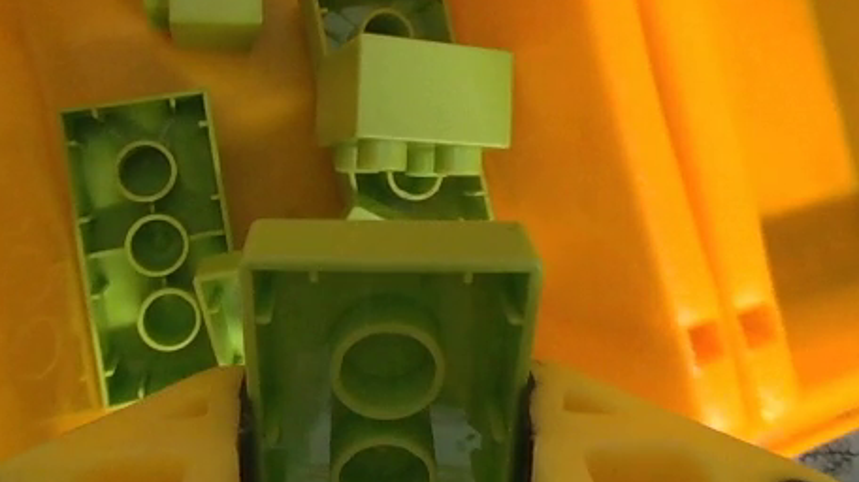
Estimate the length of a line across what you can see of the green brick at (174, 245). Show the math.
True size ≈ 3.1 cm
Edges: (81, 259), (229, 237)
Size in pixels = sqrt((229 - 81)^2 + (259 - 237)^2) = 150 px
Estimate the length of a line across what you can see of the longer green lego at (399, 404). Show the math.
True size ≈ 2.9 cm
Edges: (253, 404), (517, 404)
Size in pixels = 517 - 253 = 264 px
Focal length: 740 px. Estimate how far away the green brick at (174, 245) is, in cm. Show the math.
Depth = focal length * true size / size in pixels = 740 * 3.1 / 150 = 15.3 cm
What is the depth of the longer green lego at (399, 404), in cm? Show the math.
Depth = focal length * true size / size in pixels = 740 * 2.9 / 264 = 8.1 cm
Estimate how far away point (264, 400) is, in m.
0.081
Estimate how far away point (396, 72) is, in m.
0.135
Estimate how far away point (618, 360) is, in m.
0.141
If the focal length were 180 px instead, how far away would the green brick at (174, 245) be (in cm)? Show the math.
Depth = focal length * true size / size in pixels = 180 * 3.1 / 150 = 3.7 cm
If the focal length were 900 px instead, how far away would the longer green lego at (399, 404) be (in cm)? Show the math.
Depth = focal length * true size / size in pixels = 900 * 2.9 / 264 = 9.9 cm
